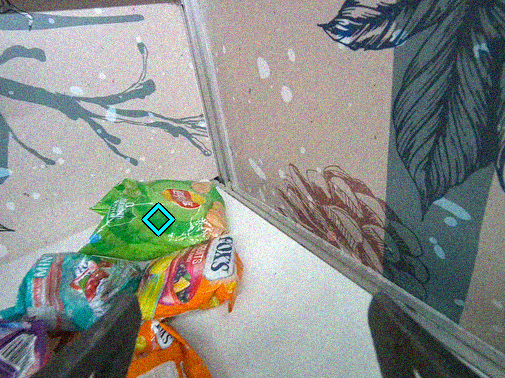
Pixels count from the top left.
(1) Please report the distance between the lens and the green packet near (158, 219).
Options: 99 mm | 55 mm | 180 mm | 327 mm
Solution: 327 mm
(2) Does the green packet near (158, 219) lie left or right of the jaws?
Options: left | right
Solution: left
